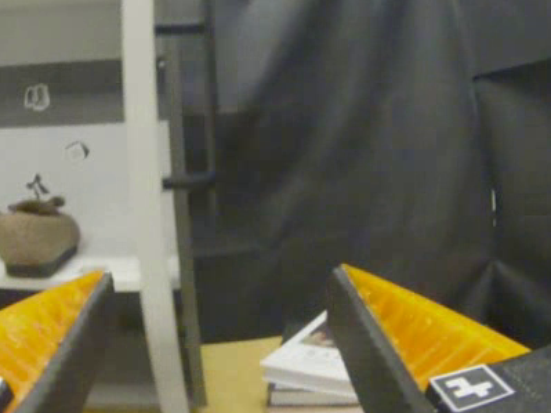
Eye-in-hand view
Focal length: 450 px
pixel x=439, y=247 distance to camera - 107.2cm
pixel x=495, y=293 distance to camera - 109.7cm
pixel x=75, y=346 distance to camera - 10.9cm
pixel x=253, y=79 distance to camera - 92.4cm
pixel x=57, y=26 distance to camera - 58.7cm
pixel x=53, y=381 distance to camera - 9.0cm
